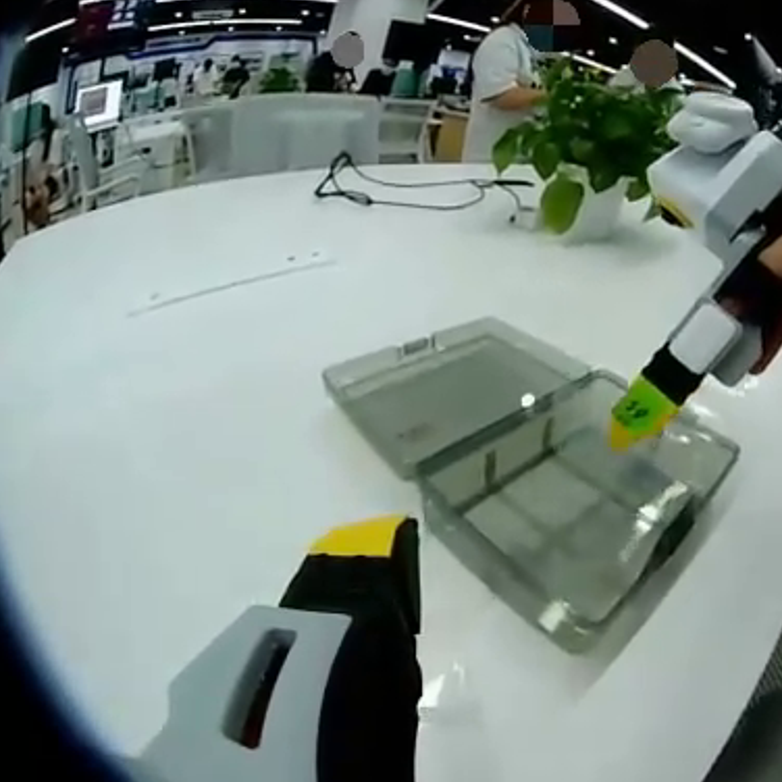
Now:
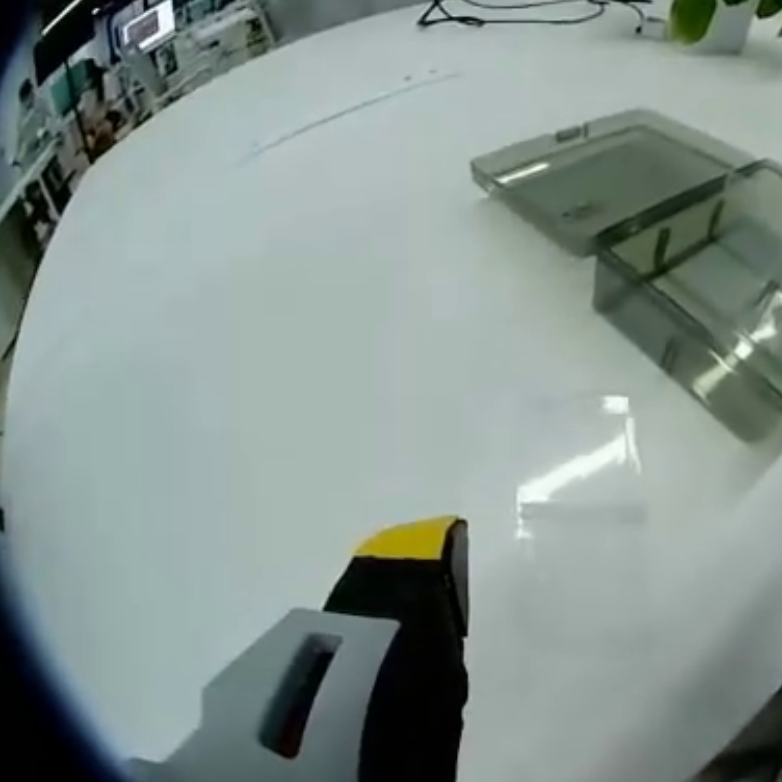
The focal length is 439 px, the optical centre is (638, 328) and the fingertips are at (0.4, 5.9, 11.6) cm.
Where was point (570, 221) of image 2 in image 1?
[405, 442]
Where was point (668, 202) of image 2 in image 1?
[493, 426]
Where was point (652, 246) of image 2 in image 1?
[479, 467]
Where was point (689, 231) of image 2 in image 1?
[520, 449]
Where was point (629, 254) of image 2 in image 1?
[447, 483]
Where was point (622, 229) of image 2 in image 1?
[446, 456]
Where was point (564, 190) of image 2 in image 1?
[405, 406]
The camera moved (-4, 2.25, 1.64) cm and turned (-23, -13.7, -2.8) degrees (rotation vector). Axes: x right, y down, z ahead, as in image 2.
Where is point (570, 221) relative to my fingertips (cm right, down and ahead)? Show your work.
In image 1: (405, 442)
Lens distortion: too large to triangulate
Estimated depth: about 22.9 cm
Right of the camera: about -3.6 cm
Down from the camera: about -5.8 cm
Offset = (right, down, depth) - fingertips = (-3.6, -5.8, 22.9) - (0.4, 5.9, 11.6) = (-4.0, -11.7, 11.3) cm
Between the fingers? no
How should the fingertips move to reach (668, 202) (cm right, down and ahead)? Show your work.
In image 1: (493, 426)
Lens distortion: too large to triangulate
Estimated depth: about 22.9 cm
Right of the camera: about 1.6 cm
Down from the camera: about -6.8 cm
Offset = (right, down, depth) - fingertips = (1.6, -6.8, 22.9) - (0.4, 5.9, 11.6) = (1.2, -12.7, 11.3) cm
Between the fingers? no
